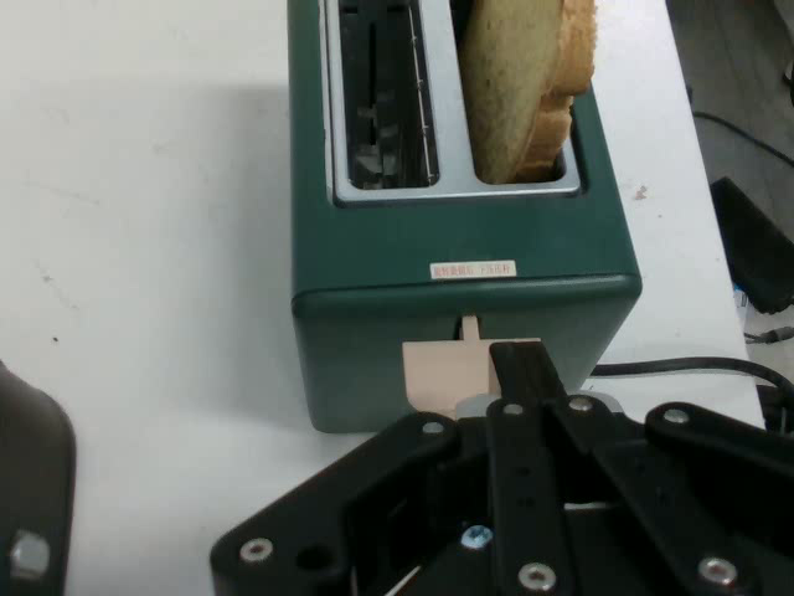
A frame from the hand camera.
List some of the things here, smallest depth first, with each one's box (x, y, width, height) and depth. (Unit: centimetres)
1. green toaster: [288, 0, 353, 432], 26.7 cm
2. bread slice: [460, 0, 136, 184], 29.0 cm

